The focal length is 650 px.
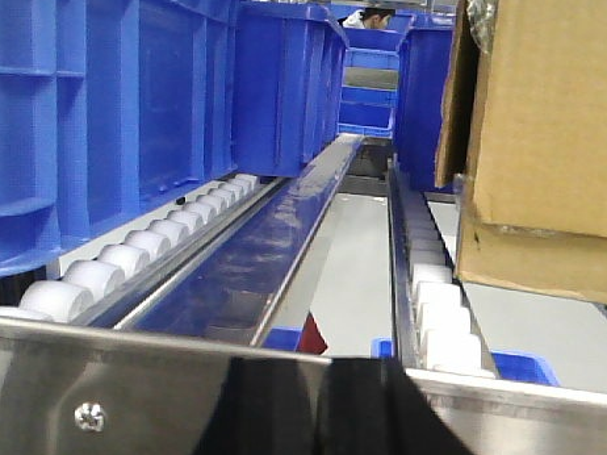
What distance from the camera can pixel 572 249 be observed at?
0.333 m

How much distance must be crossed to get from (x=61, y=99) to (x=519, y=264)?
0.790ft

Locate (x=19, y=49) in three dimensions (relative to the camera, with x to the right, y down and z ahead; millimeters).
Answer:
(-115, -72, 267)

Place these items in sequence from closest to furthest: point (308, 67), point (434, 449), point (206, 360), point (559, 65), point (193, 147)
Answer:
1. point (434, 449)
2. point (206, 360)
3. point (559, 65)
4. point (193, 147)
5. point (308, 67)

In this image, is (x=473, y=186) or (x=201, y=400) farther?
(x=473, y=186)

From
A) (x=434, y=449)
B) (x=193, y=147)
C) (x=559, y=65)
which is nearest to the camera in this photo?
(x=434, y=449)

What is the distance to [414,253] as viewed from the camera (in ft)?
1.344

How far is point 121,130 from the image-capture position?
377mm

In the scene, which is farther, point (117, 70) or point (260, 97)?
point (260, 97)

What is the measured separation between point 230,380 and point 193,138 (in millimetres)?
440

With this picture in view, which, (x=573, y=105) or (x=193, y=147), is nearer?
(x=573, y=105)

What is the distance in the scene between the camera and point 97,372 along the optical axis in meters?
0.188

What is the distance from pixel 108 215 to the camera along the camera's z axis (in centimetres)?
37.1

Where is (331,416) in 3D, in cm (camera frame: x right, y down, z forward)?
(0.4, 2.7, 9.3)

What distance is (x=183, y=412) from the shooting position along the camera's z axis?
0.185 m

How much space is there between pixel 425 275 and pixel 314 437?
28.4 cm

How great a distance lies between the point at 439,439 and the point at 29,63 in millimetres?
248

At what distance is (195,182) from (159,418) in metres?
0.362

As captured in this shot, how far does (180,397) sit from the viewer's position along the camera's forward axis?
7.28 inches

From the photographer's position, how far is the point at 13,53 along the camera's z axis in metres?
0.265

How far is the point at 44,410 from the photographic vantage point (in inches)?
7.47

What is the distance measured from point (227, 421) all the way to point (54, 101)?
23.4 cm

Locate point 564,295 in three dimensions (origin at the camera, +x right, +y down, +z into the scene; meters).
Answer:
(0.136, 0.035, 0.341)
